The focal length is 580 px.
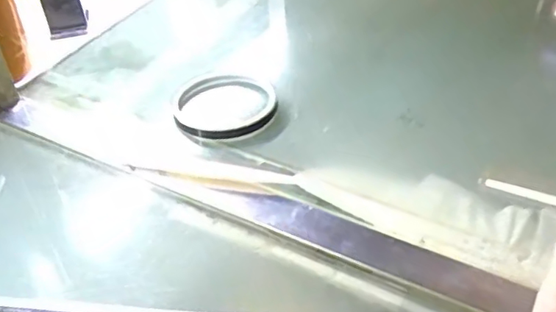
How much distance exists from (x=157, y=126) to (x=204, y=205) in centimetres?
19.5

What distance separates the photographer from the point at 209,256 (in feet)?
1.216

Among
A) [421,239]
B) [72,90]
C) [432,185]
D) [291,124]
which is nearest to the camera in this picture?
[421,239]

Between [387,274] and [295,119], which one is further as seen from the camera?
[295,119]

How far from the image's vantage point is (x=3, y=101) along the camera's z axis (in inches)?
19.41

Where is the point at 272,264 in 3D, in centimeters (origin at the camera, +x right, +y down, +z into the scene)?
(-0.3, 6.6, 35.5)

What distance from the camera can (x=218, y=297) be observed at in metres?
0.358

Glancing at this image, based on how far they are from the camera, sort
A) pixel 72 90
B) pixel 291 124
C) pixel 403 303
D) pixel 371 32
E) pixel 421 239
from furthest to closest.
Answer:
1. pixel 371 32
2. pixel 72 90
3. pixel 291 124
4. pixel 421 239
5. pixel 403 303

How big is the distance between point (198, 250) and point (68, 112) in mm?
214

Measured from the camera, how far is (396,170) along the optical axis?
42.0cm

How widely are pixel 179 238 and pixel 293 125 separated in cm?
13.4

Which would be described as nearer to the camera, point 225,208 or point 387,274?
point 387,274

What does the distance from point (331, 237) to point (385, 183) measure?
2.69 inches

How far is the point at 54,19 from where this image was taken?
1.957ft

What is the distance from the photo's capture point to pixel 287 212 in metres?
0.380

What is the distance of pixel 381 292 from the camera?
33.3cm

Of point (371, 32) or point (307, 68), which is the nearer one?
point (307, 68)

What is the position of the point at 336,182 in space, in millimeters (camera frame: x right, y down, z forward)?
(41, 18, 410)

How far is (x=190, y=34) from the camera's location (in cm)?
70.0

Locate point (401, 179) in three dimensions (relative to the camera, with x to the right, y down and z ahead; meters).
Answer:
(0.087, 0.016, 0.413)

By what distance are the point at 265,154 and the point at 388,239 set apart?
119 mm

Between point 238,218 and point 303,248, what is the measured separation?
0.161 ft

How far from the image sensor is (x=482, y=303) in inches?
12.69
